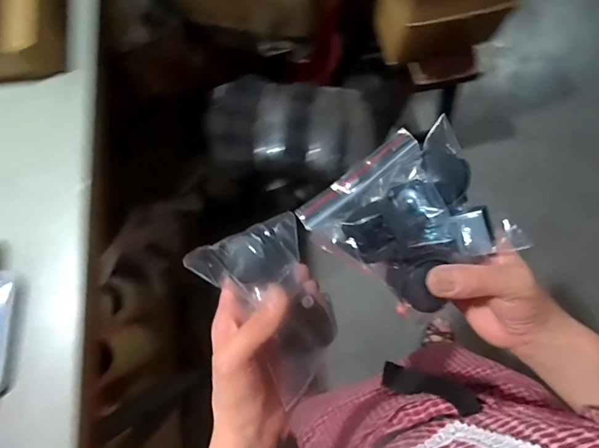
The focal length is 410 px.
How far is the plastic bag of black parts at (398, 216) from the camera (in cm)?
29.4
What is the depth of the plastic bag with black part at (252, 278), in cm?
33.9
